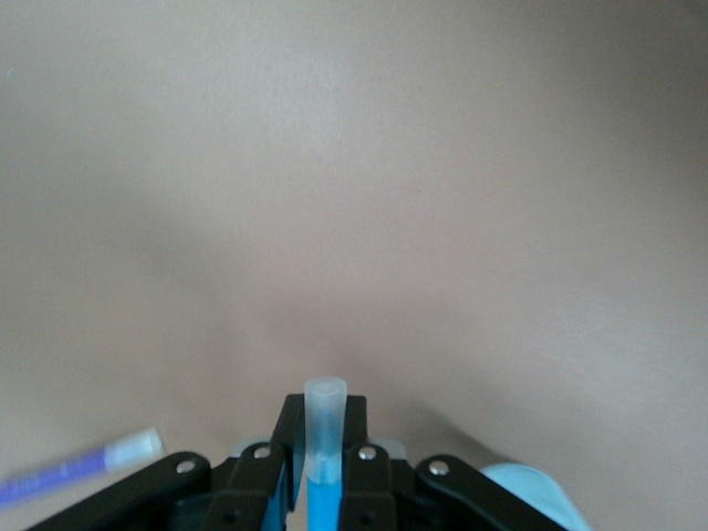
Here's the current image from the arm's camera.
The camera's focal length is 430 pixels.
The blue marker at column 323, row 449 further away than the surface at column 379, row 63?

No.

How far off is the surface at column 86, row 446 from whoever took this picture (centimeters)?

Estimated at 30.9 centimeters.

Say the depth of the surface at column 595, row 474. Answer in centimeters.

It's 29.6 centimeters away.

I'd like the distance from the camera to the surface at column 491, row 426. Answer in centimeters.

29.6 centimeters from the camera.

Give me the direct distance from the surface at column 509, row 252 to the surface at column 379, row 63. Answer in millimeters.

Just about 152 millimeters.

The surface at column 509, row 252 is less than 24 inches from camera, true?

Yes.

